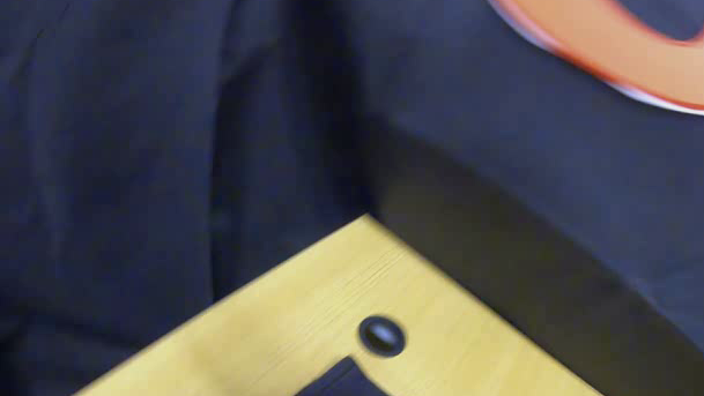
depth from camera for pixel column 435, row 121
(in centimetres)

36.7

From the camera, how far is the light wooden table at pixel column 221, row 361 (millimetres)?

290

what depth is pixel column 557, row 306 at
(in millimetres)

356

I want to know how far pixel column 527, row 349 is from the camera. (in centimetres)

39.0

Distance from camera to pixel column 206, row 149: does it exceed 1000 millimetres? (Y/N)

N

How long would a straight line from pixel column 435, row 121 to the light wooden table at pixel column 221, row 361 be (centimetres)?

33.4

